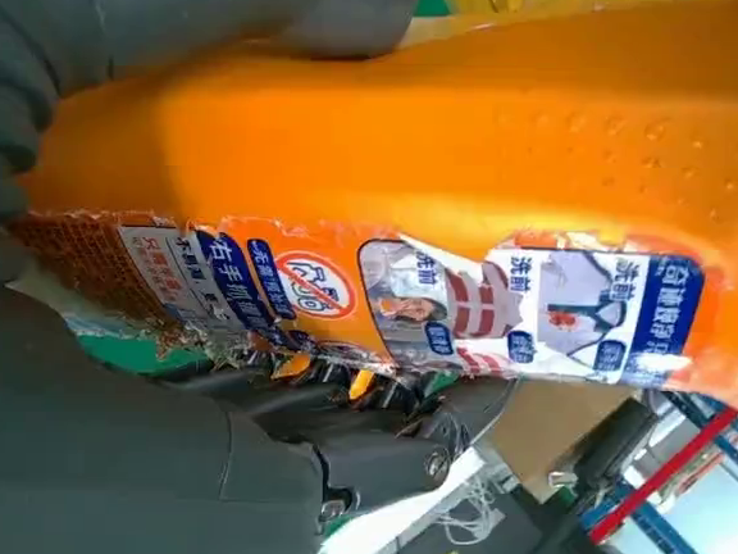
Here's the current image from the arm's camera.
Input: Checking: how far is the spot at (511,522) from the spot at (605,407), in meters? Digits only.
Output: 0.341
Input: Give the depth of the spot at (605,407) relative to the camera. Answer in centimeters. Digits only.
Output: 70.4
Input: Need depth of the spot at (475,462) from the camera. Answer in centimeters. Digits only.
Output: 78.7
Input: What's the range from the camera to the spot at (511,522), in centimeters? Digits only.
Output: 92.5
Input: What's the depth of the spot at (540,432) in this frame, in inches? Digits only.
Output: 28.6
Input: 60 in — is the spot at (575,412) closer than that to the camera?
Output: yes
